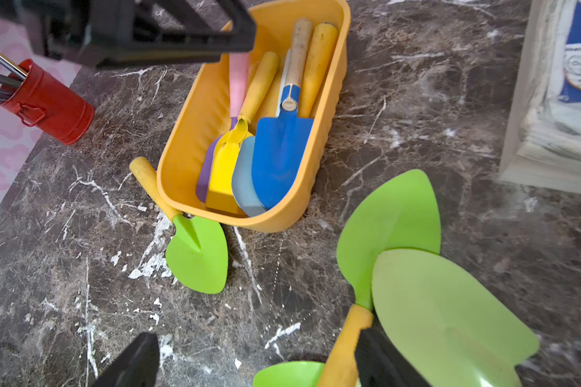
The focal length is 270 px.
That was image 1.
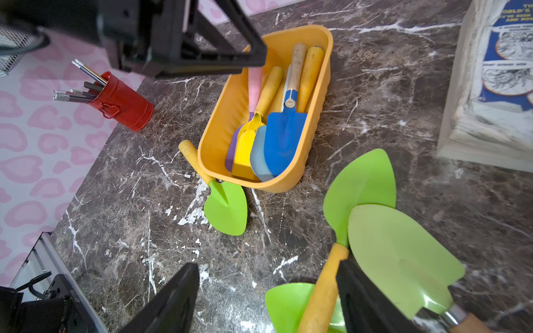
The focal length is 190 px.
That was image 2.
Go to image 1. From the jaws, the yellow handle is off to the left as seen in the photo.
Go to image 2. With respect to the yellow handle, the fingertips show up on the right side of the frame.
